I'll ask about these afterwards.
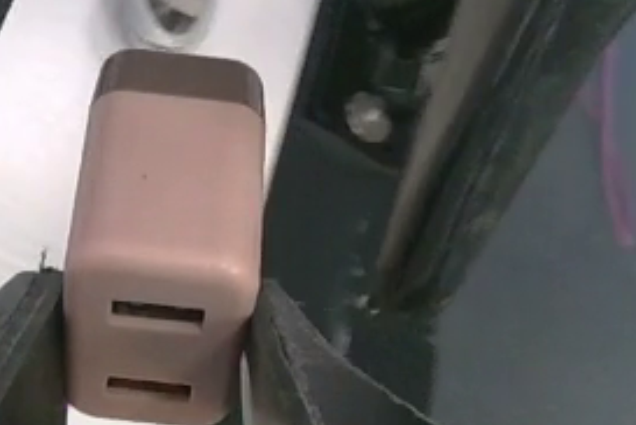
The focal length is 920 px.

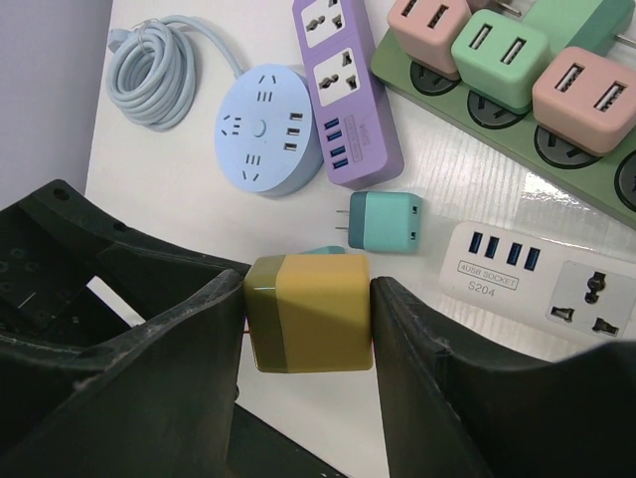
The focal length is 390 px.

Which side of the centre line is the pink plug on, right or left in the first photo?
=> Left.
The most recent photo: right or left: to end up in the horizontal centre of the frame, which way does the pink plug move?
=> Left.
